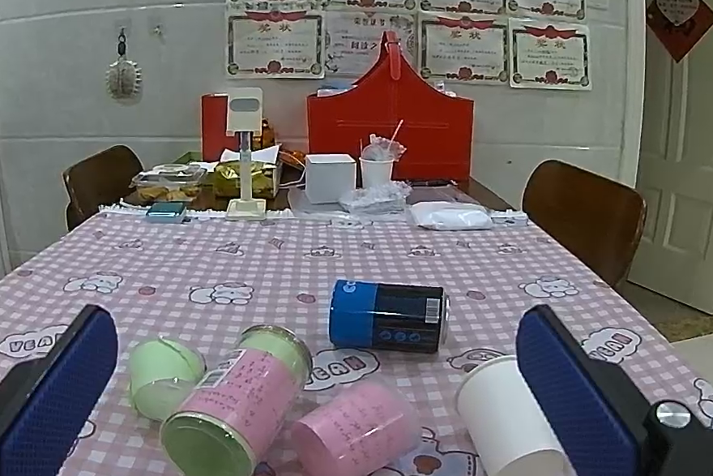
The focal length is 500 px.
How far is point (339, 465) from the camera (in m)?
0.277
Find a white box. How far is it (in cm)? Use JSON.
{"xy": [332, 172], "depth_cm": 102.8}
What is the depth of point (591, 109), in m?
1.402
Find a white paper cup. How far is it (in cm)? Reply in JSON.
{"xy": [521, 454], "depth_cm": 25.6}
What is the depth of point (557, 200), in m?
1.018
